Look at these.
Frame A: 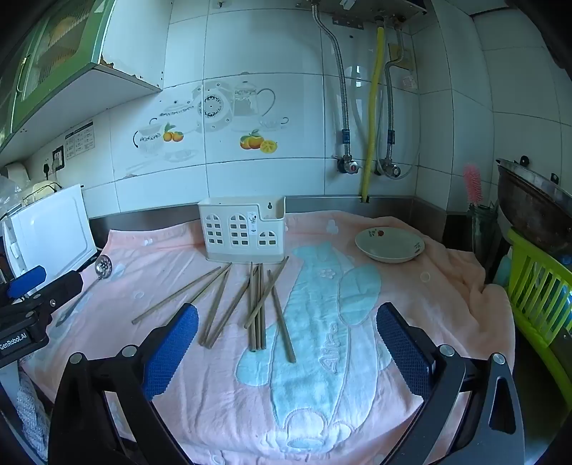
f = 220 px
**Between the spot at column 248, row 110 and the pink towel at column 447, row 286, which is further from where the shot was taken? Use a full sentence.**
Of the pair the pink towel at column 447, row 286 and the spot at column 248, row 110, the one farther out is the spot at column 248, row 110.

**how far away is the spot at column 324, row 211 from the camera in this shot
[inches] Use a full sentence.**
The depth of the spot at column 324, row 211 is 24.2 in.

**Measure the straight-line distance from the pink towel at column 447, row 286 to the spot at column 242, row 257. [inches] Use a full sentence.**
The pink towel at column 447, row 286 and the spot at column 242, row 257 sit about 17.9 in from each other.

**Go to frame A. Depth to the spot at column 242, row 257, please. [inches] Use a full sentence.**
Relative to the camera, the spot at column 242, row 257 sits at a depth of 19.7 in.

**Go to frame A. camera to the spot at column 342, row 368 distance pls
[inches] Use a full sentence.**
The camera is separated from the spot at column 342, row 368 by 9.8 in.

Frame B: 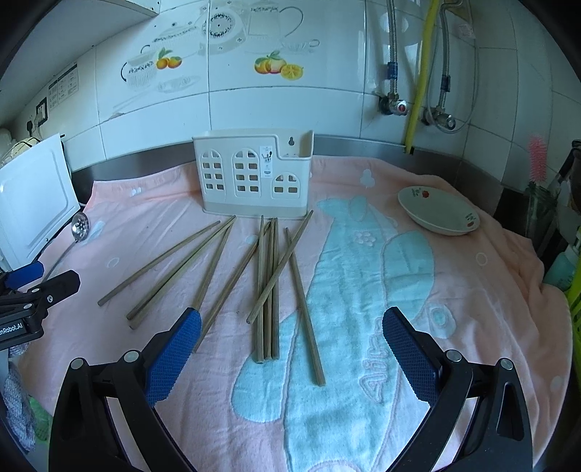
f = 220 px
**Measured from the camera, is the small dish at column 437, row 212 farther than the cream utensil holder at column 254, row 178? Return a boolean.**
true

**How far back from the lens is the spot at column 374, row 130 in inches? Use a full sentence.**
The camera is separated from the spot at column 374, row 130 by 17.1 in.

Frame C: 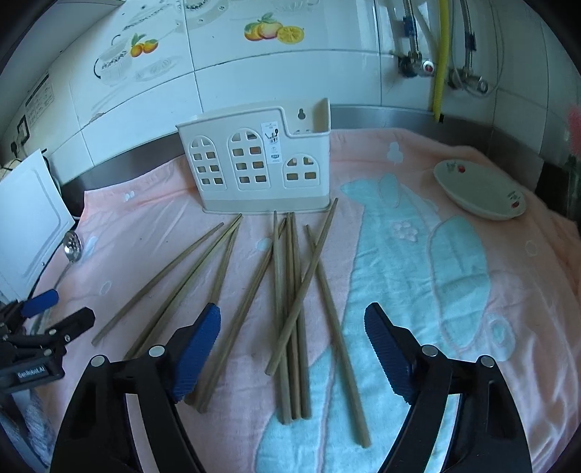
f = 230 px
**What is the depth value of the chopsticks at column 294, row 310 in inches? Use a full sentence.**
The z-distance from the camera to the chopsticks at column 294, row 310 is 7.2 in.

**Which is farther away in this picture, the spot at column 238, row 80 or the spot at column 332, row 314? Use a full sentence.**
Looking at the spot at column 238, row 80 and the spot at column 332, row 314, the one further back is the spot at column 238, row 80.

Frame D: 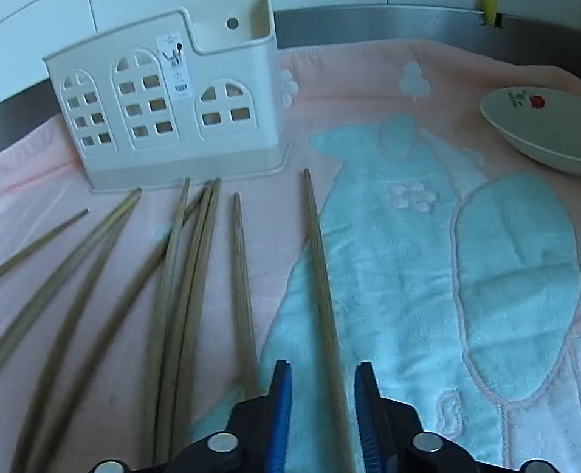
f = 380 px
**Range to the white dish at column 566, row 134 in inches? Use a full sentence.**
In this image, the depth of the white dish at column 566, row 134 is roughly 11.6 in.

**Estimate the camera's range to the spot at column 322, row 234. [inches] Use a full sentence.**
The spot at column 322, row 234 lies at roughly 8.9 in from the camera.

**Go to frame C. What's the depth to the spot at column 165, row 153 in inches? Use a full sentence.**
The camera's distance to the spot at column 165, row 153 comes out to 14.6 in.

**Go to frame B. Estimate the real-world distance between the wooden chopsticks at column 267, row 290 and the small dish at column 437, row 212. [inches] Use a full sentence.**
Measured point to point, the wooden chopsticks at column 267, row 290 and the small dish at column 437, row 212 are 15.4 in apart.

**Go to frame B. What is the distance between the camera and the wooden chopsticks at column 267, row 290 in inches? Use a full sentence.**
The wooden chopsticks at column 267, row 290 appear at a camera distance of 9.3 in.

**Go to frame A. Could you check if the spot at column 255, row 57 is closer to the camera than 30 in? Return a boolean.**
true

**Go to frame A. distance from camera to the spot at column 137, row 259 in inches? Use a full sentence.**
The spot at column 137, row 259 lies at roughly 19.9 in from the camera.

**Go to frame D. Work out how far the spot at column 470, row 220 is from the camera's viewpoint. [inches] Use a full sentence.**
The photo places the spot at column 470, row 220 at a depth of 8.6 in.

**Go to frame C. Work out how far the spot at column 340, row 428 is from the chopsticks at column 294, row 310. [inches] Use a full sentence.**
Measured in 3D, the distance from the spot at column 340, row 428 to the chopsticks at column 294, row 310 is 4.1 in.

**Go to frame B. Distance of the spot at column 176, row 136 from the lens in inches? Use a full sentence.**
The distance between the lens and the spot at column 176, row 136 is 16.6 in.

